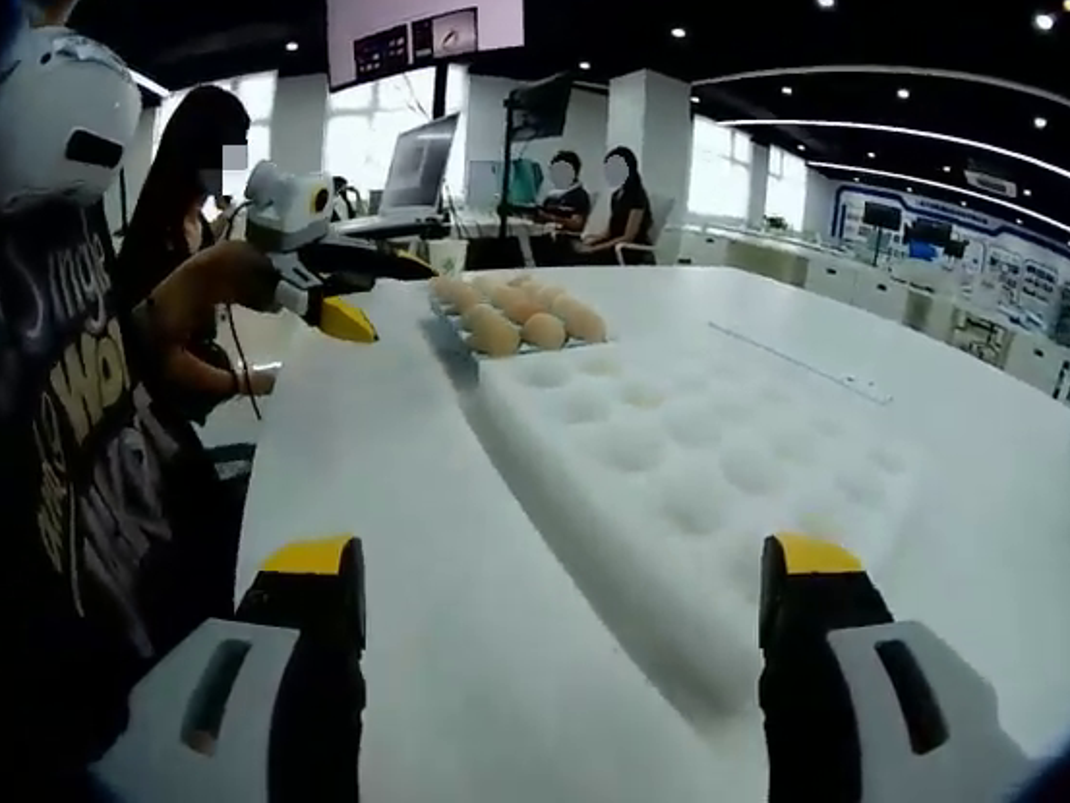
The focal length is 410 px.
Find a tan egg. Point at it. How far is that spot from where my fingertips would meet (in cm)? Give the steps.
Where the fingertips would meet: pixel (596, 521), depth ≈ 12.8 cm
Tan egg: pixel (492, 337), depth ≈ 34.4 cm
Ahead = object depth − fingertip depth = 34.4 − 12.8 = 21.6 cm
Right of the fingertips ≈ -7.1 cm
Down from the fingertips ≈ -6.9 cm
Total distance = √(ahead² + right² + down²) = √(21.6² + (-7.1)² + (-6.9)²) = 23.8 cm
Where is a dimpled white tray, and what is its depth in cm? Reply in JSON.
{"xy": [653, 455], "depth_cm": 21.7}
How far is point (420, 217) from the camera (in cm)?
79.3
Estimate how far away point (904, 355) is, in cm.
52.5
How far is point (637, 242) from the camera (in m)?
2.392
